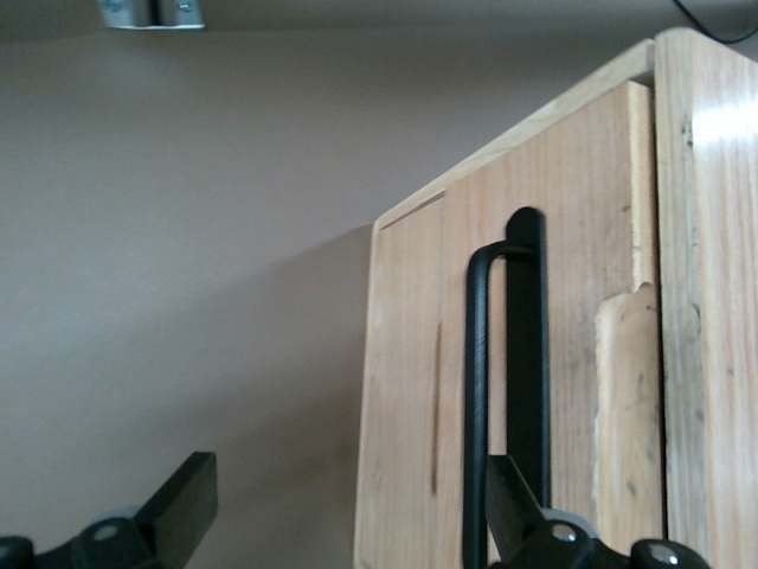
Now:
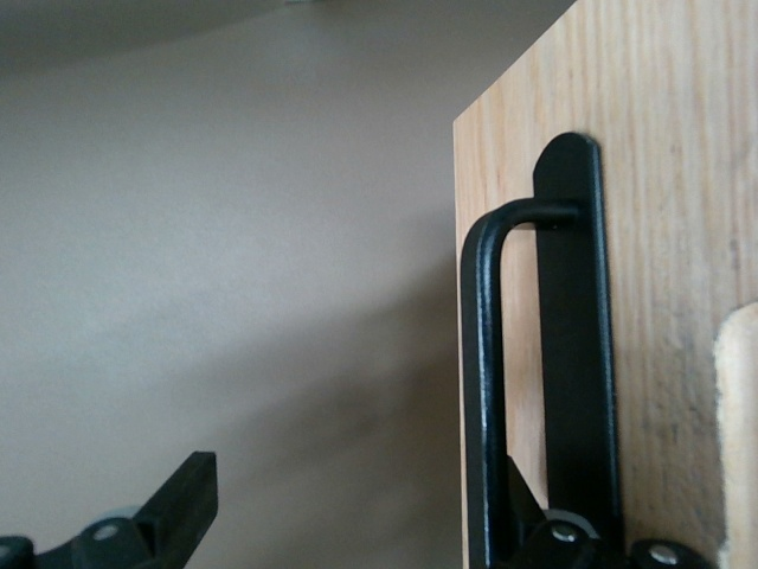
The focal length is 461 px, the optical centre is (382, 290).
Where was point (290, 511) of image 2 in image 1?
[60, 510]
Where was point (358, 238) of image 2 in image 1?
[161, 247]
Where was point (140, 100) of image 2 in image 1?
out of view
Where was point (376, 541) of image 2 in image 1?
hidden
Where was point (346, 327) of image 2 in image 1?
[141, 330]
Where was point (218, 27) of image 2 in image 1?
[28, 39]
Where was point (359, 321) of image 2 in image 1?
[155, 325]
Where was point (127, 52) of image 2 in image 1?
out of view
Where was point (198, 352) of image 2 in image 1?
out of view
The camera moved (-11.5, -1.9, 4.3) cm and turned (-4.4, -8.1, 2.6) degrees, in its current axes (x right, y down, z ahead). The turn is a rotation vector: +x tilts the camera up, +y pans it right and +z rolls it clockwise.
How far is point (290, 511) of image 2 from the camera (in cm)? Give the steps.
In image 1: (60, 510)
Lens distortion: small
Without the rotation = (60, 510) rotated by (4.4, 8.1, -2.6) degrees = (165, 464)
Disparity in x = 165 − 290 = -125 px
Pixels from centre = 165 − 382 = -217 px
Depth = (focal length × move right − pixels from centre × move ahead) ÷ disparity = (461 × (-11.5) − (-217) × 4.3) ÷ (-125) = (-5301.5 − (-933.1)) ÷ (-125) = -4368.4 ÷ (-125) = 34.9 cm
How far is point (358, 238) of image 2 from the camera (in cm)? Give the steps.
In image 1: (161, 247)
Lens distortion: small
Without the rotation = (161, 247) rotated by (4.4, 8.1, -2.6) degrees = (233, 223)
Disparity in x = 233 − 358 = -125 px
Pixels from centre = 233 − 382 = -149 px
Depth = (focal length × move right − pixels from centre × move ahead) ÷ disparity = (461 × (-11.5) − (-149) × 4.3) ÷ (-125) = (-5301.5 − (-640.7)) ÷ (-125) = -4660.8 ÷ (-125) = 37.3 cm
